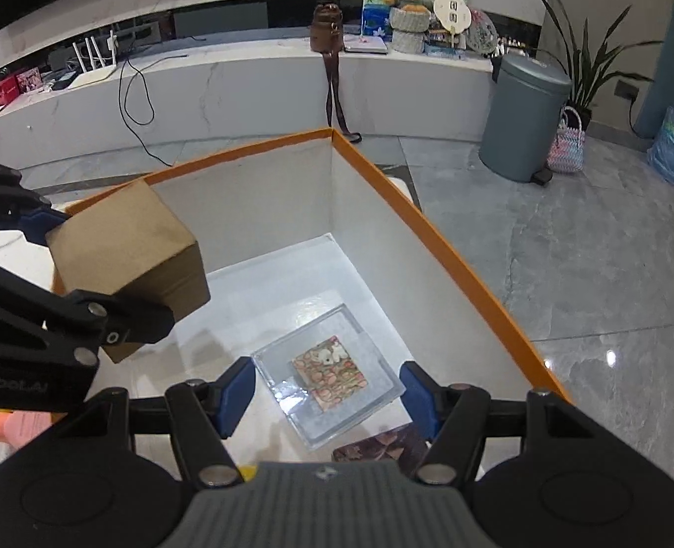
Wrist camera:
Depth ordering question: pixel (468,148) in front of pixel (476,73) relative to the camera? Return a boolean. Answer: False
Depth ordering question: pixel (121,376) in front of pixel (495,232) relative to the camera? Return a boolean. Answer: True
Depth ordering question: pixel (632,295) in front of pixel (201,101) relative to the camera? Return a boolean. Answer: True
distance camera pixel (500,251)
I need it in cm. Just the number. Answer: 93.8
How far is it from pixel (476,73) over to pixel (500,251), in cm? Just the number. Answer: 63.9
